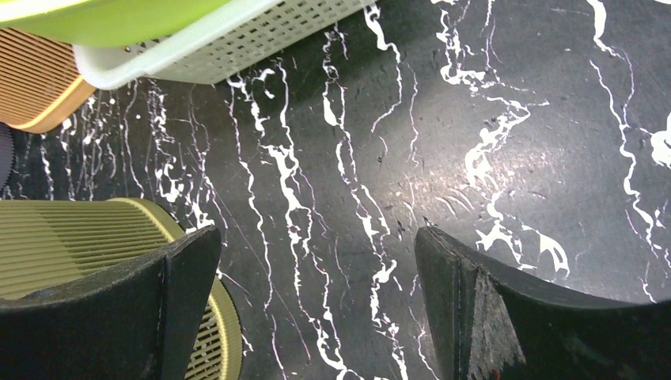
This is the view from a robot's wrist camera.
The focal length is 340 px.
Sideways distance, fingertips to the olive basket @ (71, 237)? 18.6 cm to the left.
How far away along the pointing direction is the olive basket @ (71, 237) from the gripper fingertips? 5.6 cm forward.
